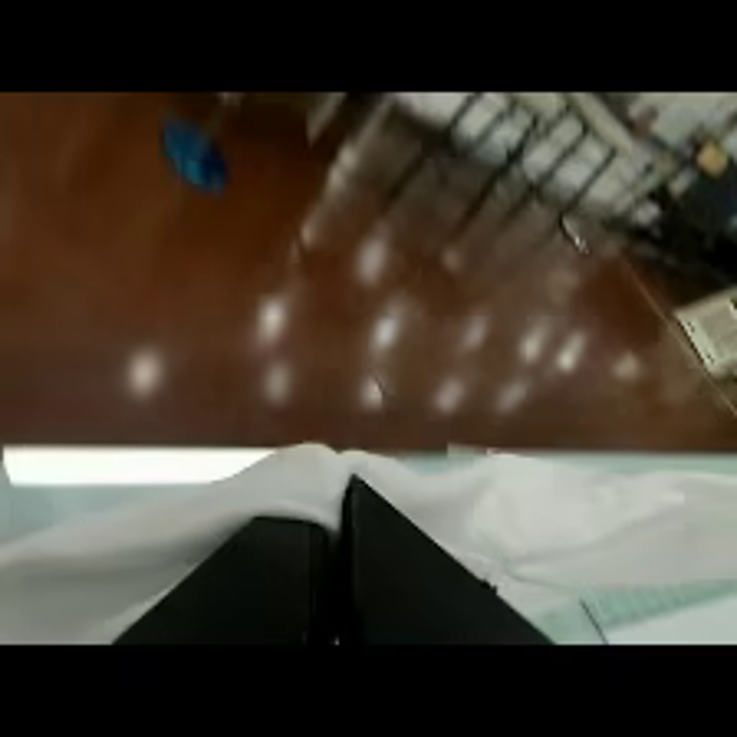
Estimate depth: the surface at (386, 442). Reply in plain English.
About 95.0 cm.
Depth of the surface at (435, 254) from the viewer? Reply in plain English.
The depth is 136.7 cm.
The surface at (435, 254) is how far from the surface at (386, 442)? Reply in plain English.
Best guess: 52.0 cm.
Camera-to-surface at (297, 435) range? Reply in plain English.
Its depth is about 86.2 cm.
